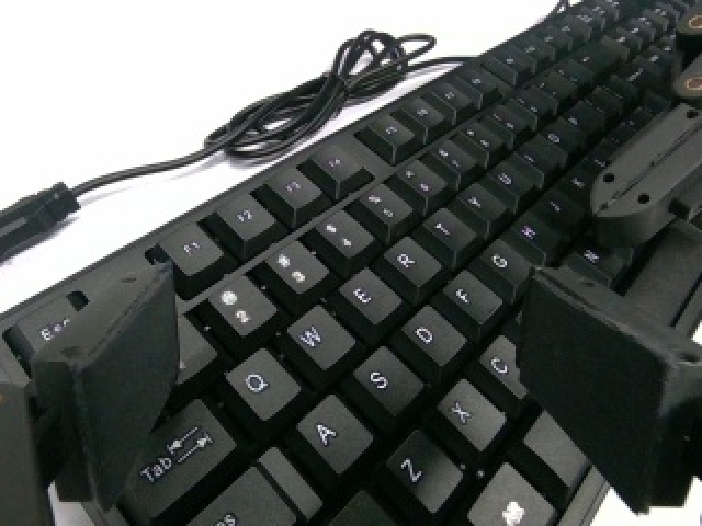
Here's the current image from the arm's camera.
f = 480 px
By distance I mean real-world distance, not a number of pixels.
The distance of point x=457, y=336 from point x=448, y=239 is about 3.3 cm.
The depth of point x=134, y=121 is 18.0 cm.
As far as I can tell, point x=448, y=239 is 14.9 cm from the camera.
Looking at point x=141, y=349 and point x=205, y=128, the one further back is point x=205, y=128.
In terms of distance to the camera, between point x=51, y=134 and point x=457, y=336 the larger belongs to point x=51, y=134.
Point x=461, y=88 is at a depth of 20.2 cm.
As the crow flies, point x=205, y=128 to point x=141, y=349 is 13.4 cm.
